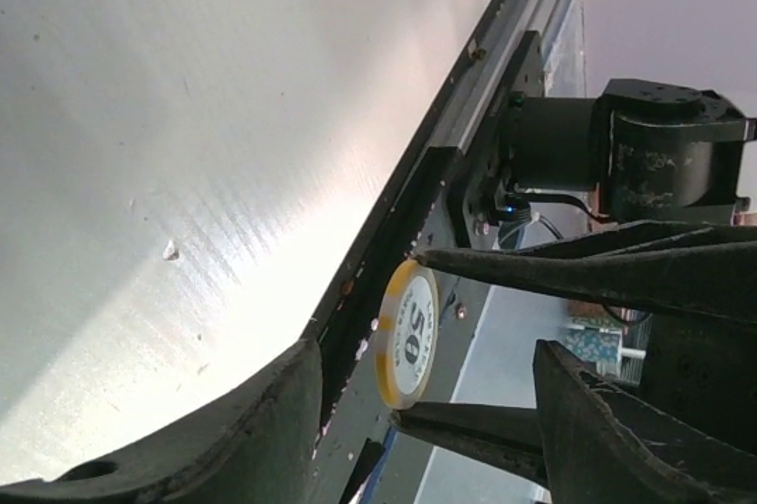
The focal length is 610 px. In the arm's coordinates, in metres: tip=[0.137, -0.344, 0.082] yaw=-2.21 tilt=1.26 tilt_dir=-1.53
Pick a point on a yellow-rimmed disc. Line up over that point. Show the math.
Yellow-rimmed disc: at (410, 335)
Going straight down, the gripper lands at: (427, 351)
Error right in the picture: about 0.005 m (as if seen from straight overhead; perspective puts the point's pixel left of the landing spot)
Error up in the picture: about 0.001 m
Picture right, in the arm's axes = (cos(yaw), sin(yaw)) = (cos(-2.21), sin(-2.21)) = (-0.597, -0.803)
Picture up, in the arm's axes = (-sin(yaw), cos(yaw)) = (0.803, -0.597)
Move = error right * picture right + error up * picture up = 0.005 * (-0.597, -0.803) + 0.001 * (0.803, -0.597) = (-0.002, -0.005) m
Goal = tip + move = (0.137, -0.344) + (-0.002, -0.005) = (0.135, -0.349) m
Distance to move = sqrt((-0.002)^2 + (-0.005)^2) = 0.005 m
Lined up to begin with (within 0.02 m)? 0.005 < 0.02, so yes
